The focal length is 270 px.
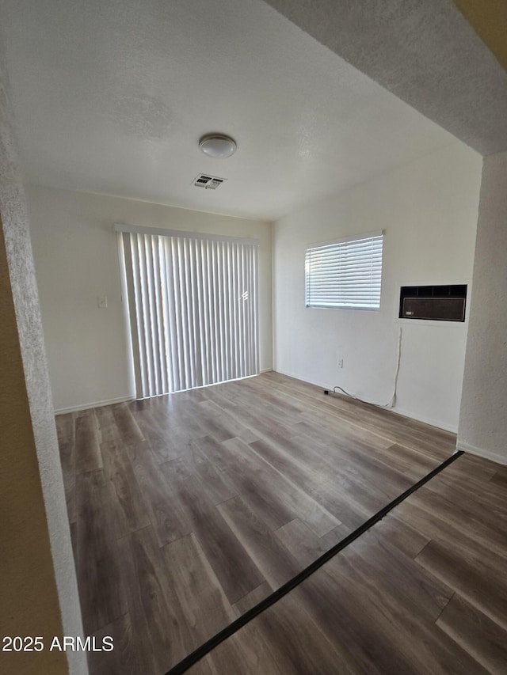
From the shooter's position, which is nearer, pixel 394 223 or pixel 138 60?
pixel 138 60

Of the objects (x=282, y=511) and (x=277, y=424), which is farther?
(x=277, y=424)

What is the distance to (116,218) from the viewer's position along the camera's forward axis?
3.17m

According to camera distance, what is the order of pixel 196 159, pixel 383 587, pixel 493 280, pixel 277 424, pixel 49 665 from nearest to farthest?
pixel 49 665 → pixel 383 587 → pixel 493 280 → pixel 196 159 → pixel 277 424

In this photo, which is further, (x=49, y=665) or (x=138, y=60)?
(x=138, y=60)

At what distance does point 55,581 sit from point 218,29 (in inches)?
77.9

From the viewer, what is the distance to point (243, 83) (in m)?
1.50

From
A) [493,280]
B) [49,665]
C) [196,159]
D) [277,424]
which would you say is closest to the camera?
[49,665]

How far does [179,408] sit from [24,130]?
2.70 metres

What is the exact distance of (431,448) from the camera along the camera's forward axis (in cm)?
222

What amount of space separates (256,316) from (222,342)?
2.38 ft

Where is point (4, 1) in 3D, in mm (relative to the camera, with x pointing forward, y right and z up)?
(1044, -964, 1303)

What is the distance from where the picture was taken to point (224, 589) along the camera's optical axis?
1188 millimetres

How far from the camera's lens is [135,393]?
349 centimetres

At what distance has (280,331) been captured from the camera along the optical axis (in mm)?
4449

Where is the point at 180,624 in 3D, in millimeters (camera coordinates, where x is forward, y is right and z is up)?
(1066, -290, -1137)

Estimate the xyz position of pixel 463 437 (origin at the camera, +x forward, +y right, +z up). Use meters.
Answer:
(2.15, 1.68, -0.80)

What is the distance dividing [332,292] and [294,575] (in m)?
2.91

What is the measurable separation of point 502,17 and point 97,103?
6.64 feet

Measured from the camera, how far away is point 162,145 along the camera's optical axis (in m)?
2.08

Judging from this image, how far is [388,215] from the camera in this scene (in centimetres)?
277

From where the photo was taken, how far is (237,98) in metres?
1.61

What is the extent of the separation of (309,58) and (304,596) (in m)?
2.52
